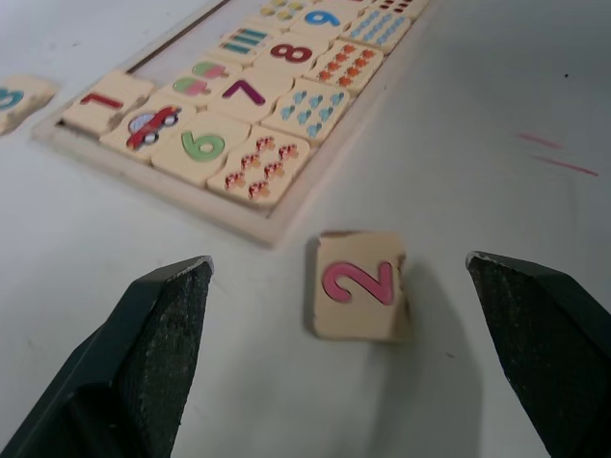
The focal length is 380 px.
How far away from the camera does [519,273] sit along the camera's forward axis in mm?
80

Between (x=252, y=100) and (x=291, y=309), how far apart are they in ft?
0.322

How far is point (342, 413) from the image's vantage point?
98 mm

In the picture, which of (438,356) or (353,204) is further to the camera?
(353,204)

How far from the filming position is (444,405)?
0.098 meters

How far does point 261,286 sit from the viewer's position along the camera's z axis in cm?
12.0

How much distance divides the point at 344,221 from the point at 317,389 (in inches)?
2.25

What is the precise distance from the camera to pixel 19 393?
103 mm

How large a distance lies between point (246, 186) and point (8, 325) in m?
0.086

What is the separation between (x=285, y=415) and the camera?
9.8cm

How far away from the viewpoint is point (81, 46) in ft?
0.685

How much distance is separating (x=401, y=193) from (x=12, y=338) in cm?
13.5

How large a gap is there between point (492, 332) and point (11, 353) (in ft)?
0.436

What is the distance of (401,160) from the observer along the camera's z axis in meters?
0.151

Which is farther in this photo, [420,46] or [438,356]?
[420,46]

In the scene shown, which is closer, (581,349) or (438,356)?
(581,349)

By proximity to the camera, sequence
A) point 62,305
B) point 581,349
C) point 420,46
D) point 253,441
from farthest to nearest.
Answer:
point 420,46, point 62,305, point 253,441, point 581,349

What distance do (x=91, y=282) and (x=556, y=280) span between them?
0.129 m

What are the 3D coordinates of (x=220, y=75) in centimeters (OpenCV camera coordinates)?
(-4.0, -7.2, 17.8)

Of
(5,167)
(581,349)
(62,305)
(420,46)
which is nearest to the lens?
(581,349)

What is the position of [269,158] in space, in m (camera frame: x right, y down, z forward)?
(-0.014, -0.027, 0.147)

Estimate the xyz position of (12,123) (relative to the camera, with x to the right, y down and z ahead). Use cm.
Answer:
(-13.3, -4.8, 16.9)

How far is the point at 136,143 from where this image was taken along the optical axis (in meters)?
0.153
